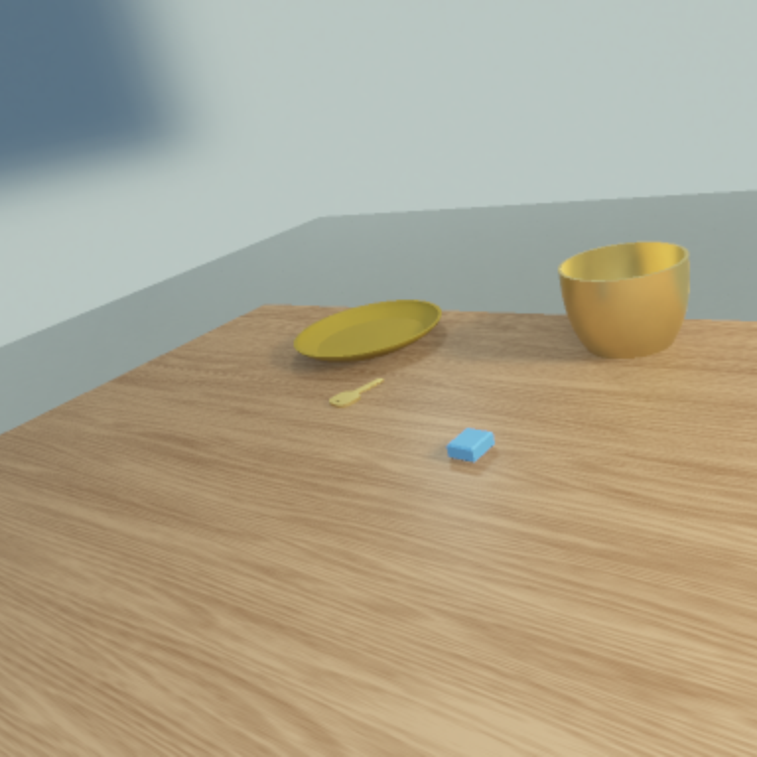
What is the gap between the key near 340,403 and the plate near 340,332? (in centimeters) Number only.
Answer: 3.6
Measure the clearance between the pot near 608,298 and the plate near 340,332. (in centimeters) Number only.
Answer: 14.1
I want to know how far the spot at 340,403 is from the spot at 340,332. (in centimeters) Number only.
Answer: 18.8
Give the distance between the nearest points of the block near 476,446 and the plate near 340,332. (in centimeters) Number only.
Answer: 18.9
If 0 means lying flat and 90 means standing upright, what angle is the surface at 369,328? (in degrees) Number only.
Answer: 2
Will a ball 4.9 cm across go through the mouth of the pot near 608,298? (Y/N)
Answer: Y
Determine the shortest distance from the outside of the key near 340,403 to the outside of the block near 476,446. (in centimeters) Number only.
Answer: 14.1
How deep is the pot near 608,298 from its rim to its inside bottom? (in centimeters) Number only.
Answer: 6.7
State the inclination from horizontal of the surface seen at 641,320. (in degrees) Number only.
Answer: 80
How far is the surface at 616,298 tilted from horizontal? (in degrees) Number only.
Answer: 88
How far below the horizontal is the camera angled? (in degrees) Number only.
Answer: 22
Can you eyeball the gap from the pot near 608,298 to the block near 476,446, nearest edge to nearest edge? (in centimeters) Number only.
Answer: 14.5
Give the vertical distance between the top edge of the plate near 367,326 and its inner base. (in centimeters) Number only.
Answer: 1.3
